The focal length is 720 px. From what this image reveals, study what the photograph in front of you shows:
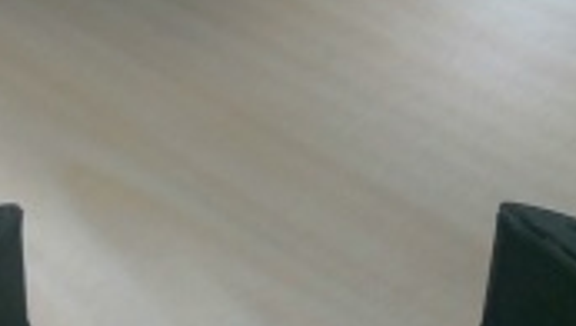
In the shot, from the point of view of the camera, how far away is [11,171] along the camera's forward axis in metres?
0.16

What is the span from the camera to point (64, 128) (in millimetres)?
168

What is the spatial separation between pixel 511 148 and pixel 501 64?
1.03 inches

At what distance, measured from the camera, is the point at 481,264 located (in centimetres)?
15.9

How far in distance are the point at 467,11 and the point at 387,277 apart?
0.276 ft

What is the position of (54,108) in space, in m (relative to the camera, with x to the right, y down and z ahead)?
(-0.057, -0.013, 0.171)

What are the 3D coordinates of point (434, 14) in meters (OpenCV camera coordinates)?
(0.038, -0.039, 0.201)

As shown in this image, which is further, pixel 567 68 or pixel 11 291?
pixel 567 68

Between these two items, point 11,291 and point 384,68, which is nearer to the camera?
point 11,291

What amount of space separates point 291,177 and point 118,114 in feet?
0.14

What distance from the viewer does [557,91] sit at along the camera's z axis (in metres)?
0.19

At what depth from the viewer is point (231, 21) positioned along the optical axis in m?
0.19

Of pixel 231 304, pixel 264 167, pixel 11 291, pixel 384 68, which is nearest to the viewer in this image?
pixel 11 291

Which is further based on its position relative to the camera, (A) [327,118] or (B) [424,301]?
(A) [327,118]

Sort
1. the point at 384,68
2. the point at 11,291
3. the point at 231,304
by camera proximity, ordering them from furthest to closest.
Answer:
1. the point at 384,68
2. the point at 231,304
3. the point at 11,291

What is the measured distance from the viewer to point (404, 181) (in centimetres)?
16.9

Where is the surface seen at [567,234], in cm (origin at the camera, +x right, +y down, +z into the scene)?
(3.3, 0.9, 9.1)

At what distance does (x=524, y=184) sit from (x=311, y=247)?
5.2 cm

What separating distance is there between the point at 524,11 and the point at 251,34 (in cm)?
7.4

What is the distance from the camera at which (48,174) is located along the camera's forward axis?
0.523ft

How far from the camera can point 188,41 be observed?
0.614 ft

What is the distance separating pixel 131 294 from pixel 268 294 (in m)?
0.03

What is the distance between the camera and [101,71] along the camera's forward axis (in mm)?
178
